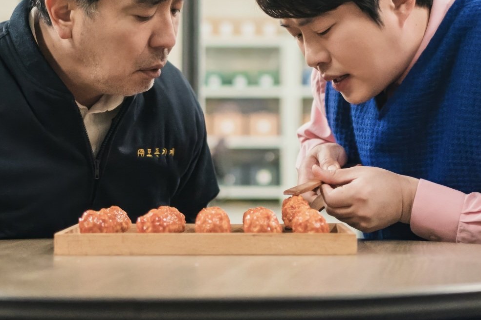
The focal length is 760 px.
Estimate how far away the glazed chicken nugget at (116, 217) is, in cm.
126.1
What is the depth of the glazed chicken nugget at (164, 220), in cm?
125.7
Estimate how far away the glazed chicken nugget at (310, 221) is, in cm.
123.9
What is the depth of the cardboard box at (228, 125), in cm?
722.7
